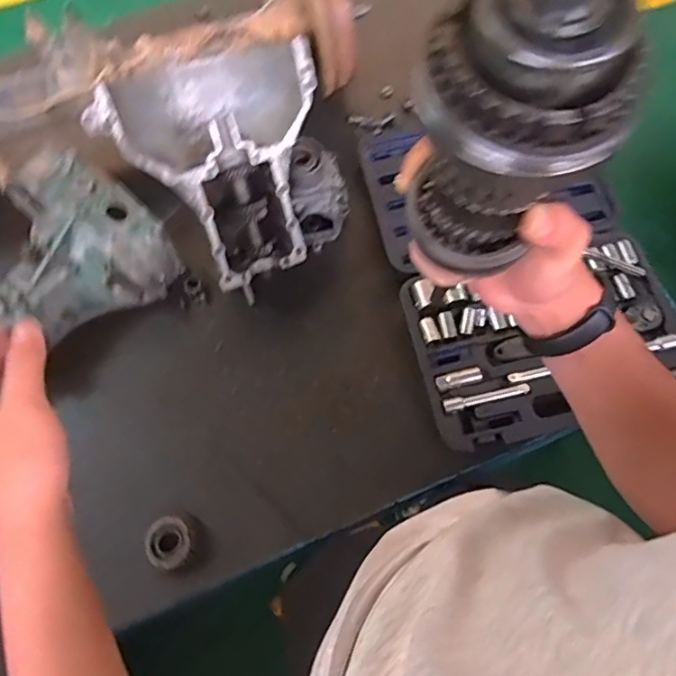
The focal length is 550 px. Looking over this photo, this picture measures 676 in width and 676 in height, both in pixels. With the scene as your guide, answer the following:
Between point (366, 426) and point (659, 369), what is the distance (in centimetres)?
47.1

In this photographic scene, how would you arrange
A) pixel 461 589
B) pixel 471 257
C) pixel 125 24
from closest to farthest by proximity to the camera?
pixel 471 257
pixel 461 589
pixel 125 24

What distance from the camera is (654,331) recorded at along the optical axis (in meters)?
0.782

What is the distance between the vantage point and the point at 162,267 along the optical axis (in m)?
0.852

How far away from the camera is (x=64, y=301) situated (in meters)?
0.817

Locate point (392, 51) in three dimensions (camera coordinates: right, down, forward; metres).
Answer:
(0.126, -0.663, 1.274)

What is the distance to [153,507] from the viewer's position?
2.658ft

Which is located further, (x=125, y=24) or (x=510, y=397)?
(x=125, y=24)

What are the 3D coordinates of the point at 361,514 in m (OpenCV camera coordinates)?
(0.033, 0.245, 0.765)

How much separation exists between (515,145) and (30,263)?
798mm

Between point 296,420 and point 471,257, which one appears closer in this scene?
point 471,257

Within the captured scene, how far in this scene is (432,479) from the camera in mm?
763

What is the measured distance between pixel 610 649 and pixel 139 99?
2.648 feet

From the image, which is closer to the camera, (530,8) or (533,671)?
(530,8)

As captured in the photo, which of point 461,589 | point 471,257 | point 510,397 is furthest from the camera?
point 510,397

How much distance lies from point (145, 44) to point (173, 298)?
0.381 meters

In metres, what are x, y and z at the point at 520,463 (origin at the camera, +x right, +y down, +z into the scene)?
(0.246, 0.169, 0.740)

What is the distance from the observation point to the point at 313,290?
2.723ft

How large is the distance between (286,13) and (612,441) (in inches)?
31.16

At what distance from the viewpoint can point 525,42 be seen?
16.8 centimetres

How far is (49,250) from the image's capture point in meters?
0.790

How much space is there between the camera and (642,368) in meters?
0.364

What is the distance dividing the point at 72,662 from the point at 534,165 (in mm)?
339
